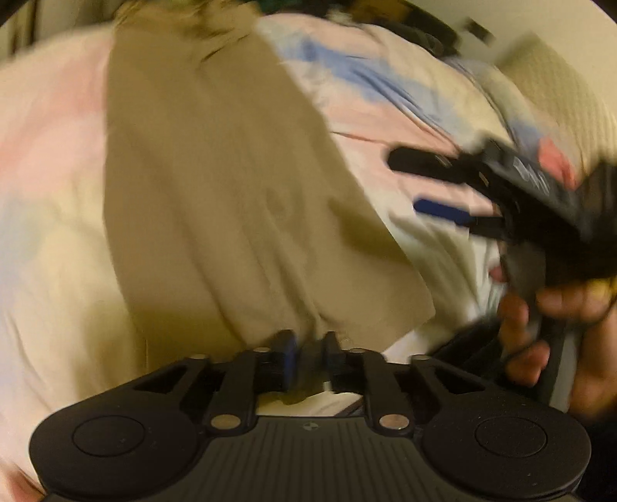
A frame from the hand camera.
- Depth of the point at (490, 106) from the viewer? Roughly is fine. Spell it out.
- Seventy-five centimetres.
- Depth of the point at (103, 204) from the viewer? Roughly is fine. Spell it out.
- Eighteen centimetres.
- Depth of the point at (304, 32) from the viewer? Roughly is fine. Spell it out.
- Forty-four centimetres.
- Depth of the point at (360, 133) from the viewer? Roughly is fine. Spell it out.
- Thirty-four centimetres.
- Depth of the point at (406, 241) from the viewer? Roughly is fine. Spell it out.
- Twenty-eight centimetres.
